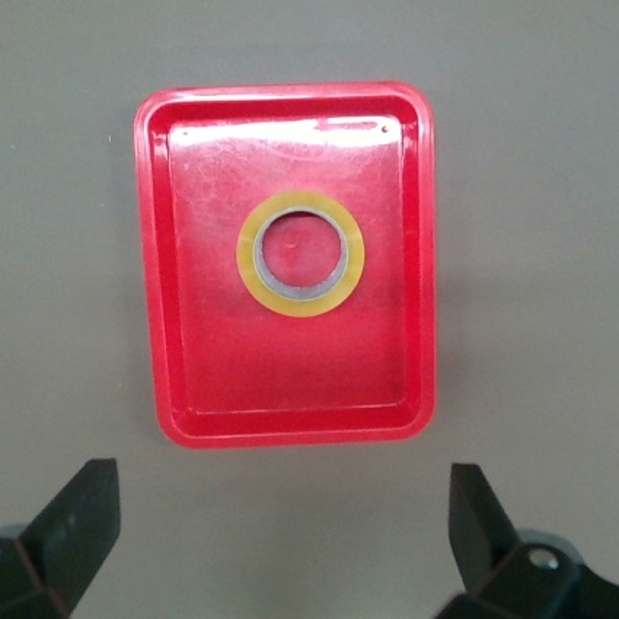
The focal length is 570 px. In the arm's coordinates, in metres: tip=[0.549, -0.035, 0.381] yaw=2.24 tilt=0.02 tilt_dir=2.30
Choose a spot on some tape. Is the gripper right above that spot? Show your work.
Tape: at (302, 302)
Going straight down, the gripper lands at: (303, 293)
Error right in the image ≈ -0.002 m
Error up in the image ≈ -0.005 m
Image right, in the arm's axes = (cos(yaw), sin(yaw)) = (cos(2.24), sin(2.24)) = (-0.620, 0.784)
Image up, in the arm's axes = (-sin(yaw), cos(yaw)) = (-0.784, -0.620)
Move = error right * image right + error up * image up = -0.002 * (-0.620, 0.784) + (-0.005) * (-0.784, -0.620) = (0.005, 0.002) m
New position = tip + move = (0.549, -0.035) + (0.005, 0.002) = (0.554, -0.033) m
Length of the move = sqrt(0.005^2 + 0.002^2) = 0.005 m
Lined up (within 0.02 m)? 0.005 < 0.02, so yes
